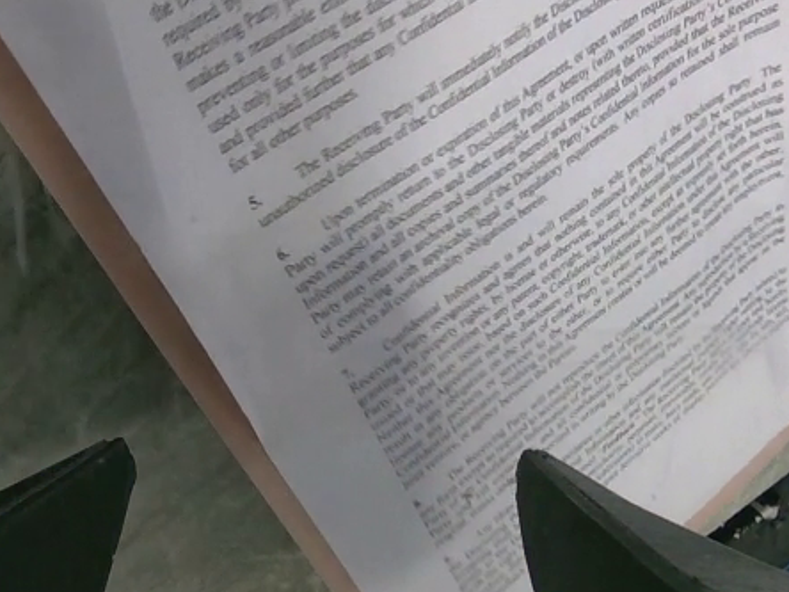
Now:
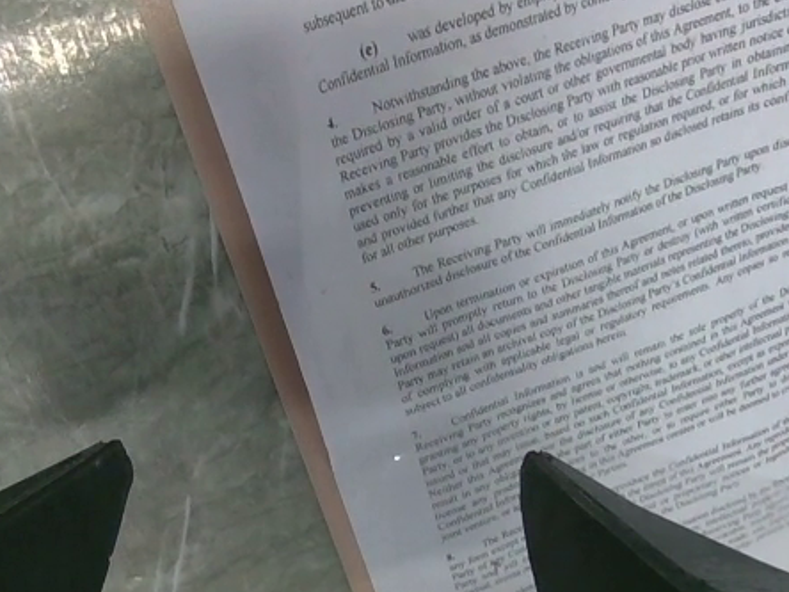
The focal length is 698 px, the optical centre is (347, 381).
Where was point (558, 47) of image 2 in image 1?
out of view
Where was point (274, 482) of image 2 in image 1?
[171, 423]
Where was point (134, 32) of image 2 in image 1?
out of view
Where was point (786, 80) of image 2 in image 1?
out of view
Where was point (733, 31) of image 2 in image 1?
out of view
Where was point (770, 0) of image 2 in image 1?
out of view
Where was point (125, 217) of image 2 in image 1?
out of view
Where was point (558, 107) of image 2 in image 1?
out of view
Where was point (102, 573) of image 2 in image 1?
on the gripper
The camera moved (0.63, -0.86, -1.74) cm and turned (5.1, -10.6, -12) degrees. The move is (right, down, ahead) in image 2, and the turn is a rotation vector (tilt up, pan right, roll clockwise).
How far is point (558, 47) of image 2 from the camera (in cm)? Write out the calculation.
Same point in image 1: out of view, so can't triangulate
Estimated depth ~ 17.3 cm
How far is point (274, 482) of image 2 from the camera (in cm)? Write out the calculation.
Same point in image 1: (171, 423)
Lens distortion: small
Corrected for the turn = (171, 423) rotated by (-5.1, 10.6, 12) degrees = (291, 460)
Disparity in y = 460 - 482 = -22 px
Pixels from centre = 460 - 381 = 79 px
Depth = (focal length * move down - pixels from centre * move ahead) / disparity = (698 * (-0.86) - 79 * (-1.74)) / (-22) = (-600.28 - (-137.46)) / (-22) = -462.82 / (-22) = 21.0 cm
